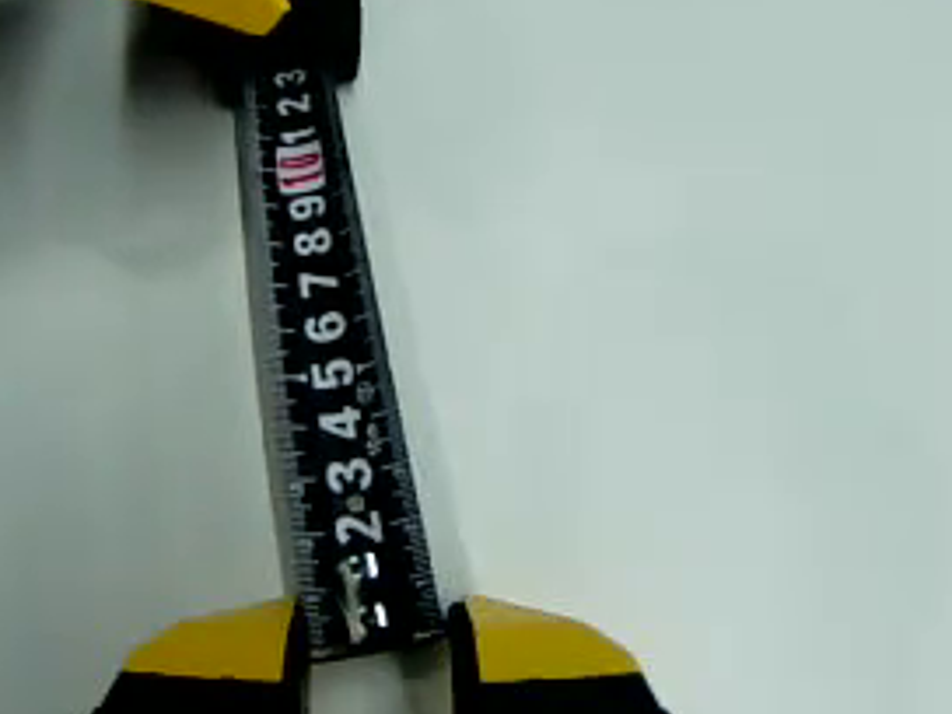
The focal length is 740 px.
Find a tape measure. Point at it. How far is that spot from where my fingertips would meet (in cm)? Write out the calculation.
Where the fingertips would meet: at (406, 595), depth ≈ 12.5 cm
Tape measure: at (355, 544), depth ≈ 11.5 cm
Ahead = object depth − fingertip depth = 11.5 − 12.5 = -1.0 cm
Right of the fingertips ≈ -0.9 cm
Down from the fingertips ≈ -1.5 cm
Total distance = √(ahead² + right² + down²) = √((-1.0)² + (-0.9)² + (-1.5)²) = 2.0 cm
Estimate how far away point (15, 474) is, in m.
0.144
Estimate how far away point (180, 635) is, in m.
0.091
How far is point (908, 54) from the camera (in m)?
0.187
